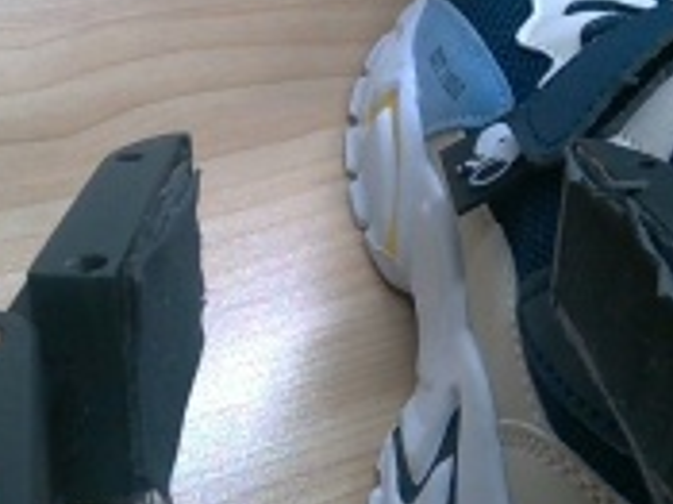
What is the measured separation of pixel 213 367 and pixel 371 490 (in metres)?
0.039

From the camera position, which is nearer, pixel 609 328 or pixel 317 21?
pixel 609 328

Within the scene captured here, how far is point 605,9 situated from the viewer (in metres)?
0.180

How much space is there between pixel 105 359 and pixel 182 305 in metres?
0.020

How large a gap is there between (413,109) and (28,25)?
94mm

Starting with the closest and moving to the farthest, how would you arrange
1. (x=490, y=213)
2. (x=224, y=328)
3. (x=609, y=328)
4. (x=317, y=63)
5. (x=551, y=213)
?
(x=609, y=328), (x=551, y=213), (x=490, y=213), (x=224, y=328), (x=317, y=63)

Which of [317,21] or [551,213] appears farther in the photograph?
[317,21]

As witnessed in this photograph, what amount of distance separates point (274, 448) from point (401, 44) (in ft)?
0.334

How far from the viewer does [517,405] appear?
131mm

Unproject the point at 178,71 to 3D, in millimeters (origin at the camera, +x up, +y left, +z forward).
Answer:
(45, 39, 206)

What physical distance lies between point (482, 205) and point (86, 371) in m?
0.086

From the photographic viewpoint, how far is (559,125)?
0.120 meters

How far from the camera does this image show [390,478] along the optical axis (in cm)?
16.1

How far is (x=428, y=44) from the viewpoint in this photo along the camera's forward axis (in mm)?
193

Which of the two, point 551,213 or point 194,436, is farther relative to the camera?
point 194,436

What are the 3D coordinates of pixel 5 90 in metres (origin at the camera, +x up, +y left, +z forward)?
(0.036, 0.074, 0.184)

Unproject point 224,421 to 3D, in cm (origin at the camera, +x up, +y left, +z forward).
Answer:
(-3.3, 2.2, 16.3)

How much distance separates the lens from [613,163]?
0.097m

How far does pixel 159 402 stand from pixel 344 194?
12.2cm

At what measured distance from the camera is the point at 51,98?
188 mm

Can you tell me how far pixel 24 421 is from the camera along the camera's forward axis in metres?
0.064

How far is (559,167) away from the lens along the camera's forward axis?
11.7 centimetres

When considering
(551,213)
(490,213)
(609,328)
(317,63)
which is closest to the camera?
(609,328)
